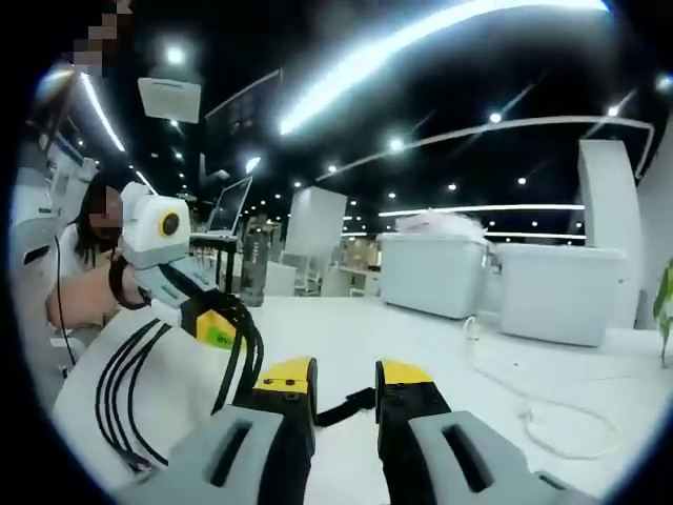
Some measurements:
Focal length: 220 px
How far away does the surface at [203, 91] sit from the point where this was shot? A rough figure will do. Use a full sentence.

The distance between the lens and the surface at [203, 91] is 1.77 metres.

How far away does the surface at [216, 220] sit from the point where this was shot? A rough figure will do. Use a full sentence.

The distance between the lens and the surface at [216, 220] is 0.90 metres.

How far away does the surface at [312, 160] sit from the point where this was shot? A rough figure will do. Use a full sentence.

The distance between the lens and the surface at [312, 160] is 4.44 metres.

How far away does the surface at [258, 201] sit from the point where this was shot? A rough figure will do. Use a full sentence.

The distance between the lens and the surface at [258, 201] is 5.54 metres.

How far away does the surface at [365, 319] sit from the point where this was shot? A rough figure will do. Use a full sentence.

The distance between the lens and the surface at [365, 319] is 0.60 metres.

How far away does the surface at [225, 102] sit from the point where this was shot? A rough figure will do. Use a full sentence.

The distance between the lens and the surface at [225, 102] is 0.78 metres.

